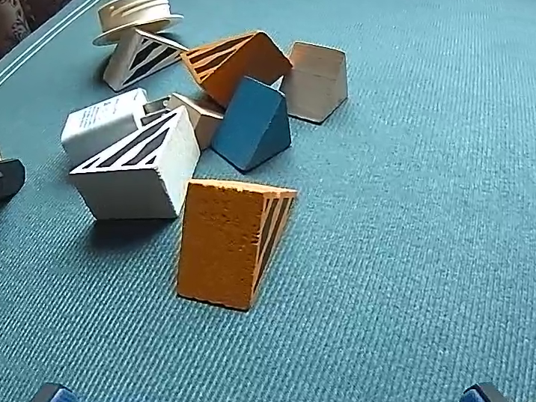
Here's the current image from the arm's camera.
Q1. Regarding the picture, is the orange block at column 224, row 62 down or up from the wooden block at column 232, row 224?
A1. up

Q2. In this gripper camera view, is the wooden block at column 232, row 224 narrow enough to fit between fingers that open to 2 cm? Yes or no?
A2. No.

